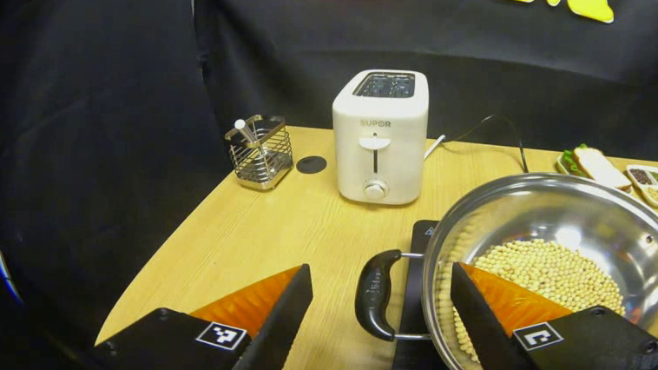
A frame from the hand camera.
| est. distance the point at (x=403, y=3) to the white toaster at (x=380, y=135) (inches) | 14.8 |
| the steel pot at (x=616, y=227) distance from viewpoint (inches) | 6.7 |
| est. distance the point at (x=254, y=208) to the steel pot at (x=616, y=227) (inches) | 18.4 |
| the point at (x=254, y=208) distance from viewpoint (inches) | 15.7 |
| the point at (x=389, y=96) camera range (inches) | 12.8 |
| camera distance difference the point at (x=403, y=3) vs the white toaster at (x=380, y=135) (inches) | 4.9 |
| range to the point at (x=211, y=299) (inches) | 10.7 |
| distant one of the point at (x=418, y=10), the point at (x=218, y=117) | point at (x=218, y=117) |
